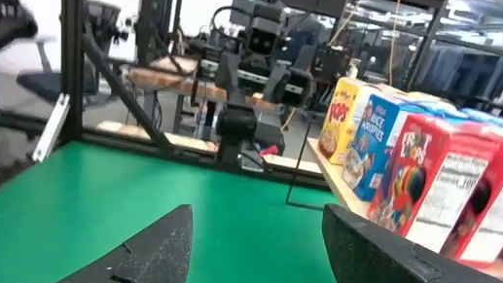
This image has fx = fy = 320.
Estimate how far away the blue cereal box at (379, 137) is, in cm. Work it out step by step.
Real span ≈ 12.9 cm
Edge pixels: (345, 181), (408, 100)
Span in the image = √((408 − 345)² + (181 − 100)²) = 103 px
Depth = focal length × real span / span in the image = 320 × 12.9 / 103 = 40.1 cm
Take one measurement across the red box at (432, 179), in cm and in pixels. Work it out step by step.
Real span ≈ 7.9 cm
Edge pixels: (390, 160), (468, 197)
Span in the image = √((468 − 390)² + (197 − 160)²) = 86 px
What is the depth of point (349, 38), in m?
4.420
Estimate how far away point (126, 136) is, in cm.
76.0
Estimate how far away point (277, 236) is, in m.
0.545
